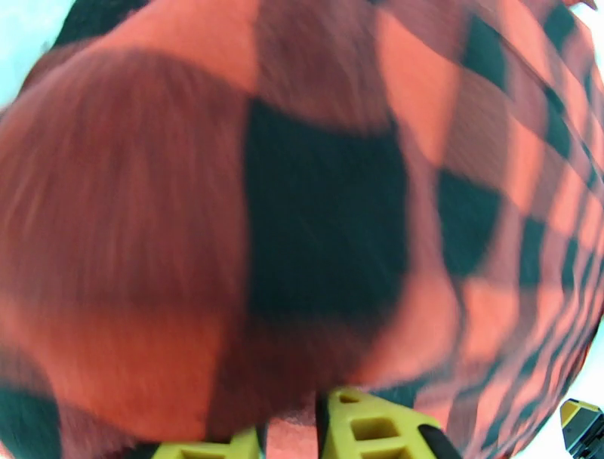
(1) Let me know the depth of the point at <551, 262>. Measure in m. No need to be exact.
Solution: 0.15 metres
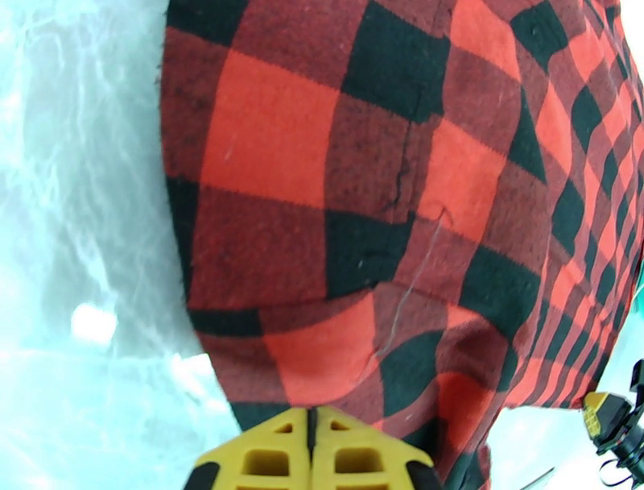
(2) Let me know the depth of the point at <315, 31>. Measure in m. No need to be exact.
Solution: 0.09 metres
